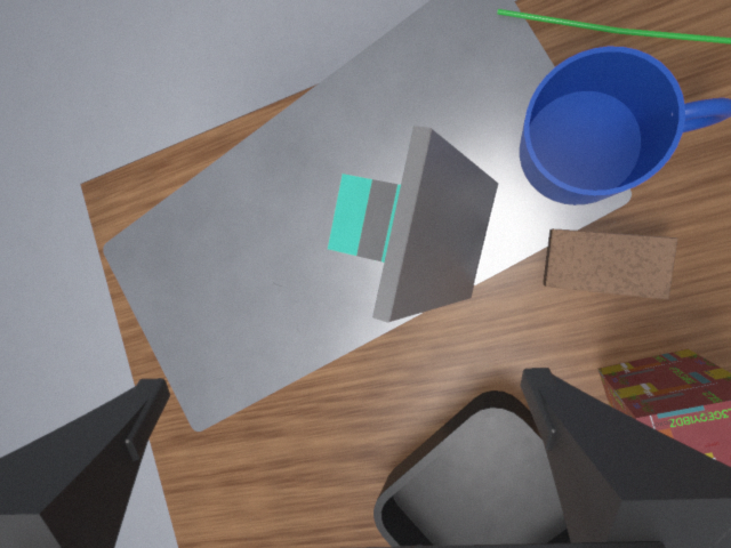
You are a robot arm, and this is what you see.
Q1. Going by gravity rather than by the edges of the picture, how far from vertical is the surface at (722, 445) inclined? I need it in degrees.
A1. 90

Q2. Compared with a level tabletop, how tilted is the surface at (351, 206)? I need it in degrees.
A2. 0

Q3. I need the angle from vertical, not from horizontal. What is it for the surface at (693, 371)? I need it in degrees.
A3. 0

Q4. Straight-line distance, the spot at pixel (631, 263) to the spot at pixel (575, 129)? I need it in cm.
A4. 10.6

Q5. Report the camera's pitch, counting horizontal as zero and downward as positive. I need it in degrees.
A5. 73

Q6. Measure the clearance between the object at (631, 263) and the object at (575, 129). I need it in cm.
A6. 1.9

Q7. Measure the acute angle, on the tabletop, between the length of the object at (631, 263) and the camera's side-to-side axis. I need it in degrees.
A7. 5

